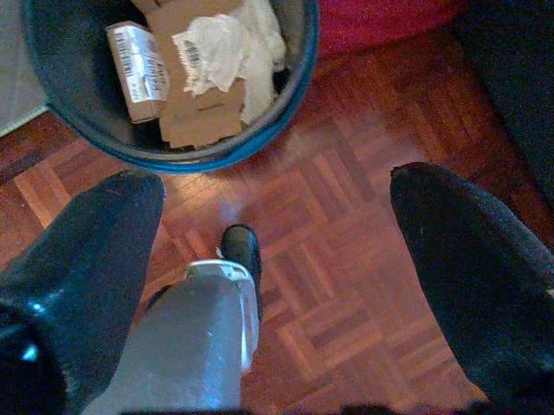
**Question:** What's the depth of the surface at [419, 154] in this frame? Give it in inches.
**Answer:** 24.6 inches

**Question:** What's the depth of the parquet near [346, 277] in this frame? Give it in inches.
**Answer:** 24.9 inches

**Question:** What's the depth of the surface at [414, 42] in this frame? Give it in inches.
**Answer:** 23.8 inches

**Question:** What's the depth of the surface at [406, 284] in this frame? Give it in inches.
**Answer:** 24.9 inches

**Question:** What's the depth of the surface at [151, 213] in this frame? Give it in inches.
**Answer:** 3.6 inches

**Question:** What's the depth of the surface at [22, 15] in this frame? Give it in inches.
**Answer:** 13.9 inches

